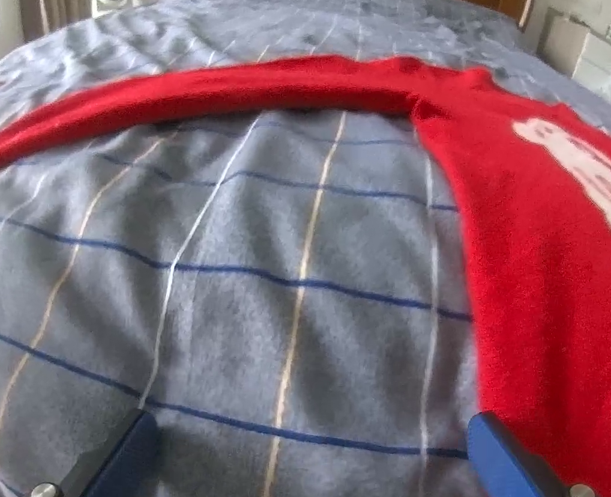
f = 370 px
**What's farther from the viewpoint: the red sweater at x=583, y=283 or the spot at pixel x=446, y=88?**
The spot at pixel x=446, y=88.

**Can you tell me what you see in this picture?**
A red sweater with a pale design on its front is lying with one sleeve stretched out on a grey bedcover with blue, white and orange lines, with my blue-tipped gripper fingers at the bottom edge.

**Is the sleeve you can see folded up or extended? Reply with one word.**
Extended

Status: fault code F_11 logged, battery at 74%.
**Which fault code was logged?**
F_11

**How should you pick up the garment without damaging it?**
Pinch the fabric gently, without pulling hard.

